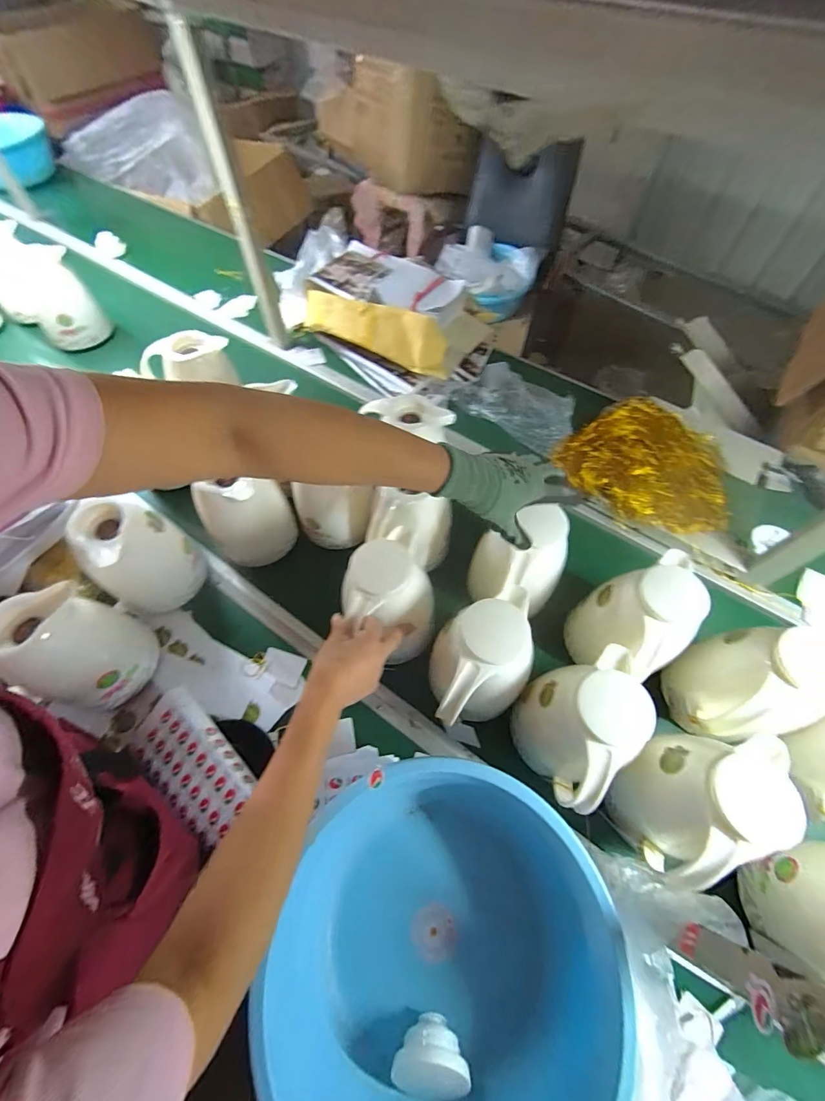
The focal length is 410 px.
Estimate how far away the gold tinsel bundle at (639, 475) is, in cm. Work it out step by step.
Opposite edges: (573, 432), (726, 526)
Actual span ~ 36.9 cm
Span in the image = sqrt((726 - 573)**2 + (526 - 432)**2) = 180 px
Depth = focal length * actual span / span in the image = 410 * 36.9 / 180 = 84.0 cm
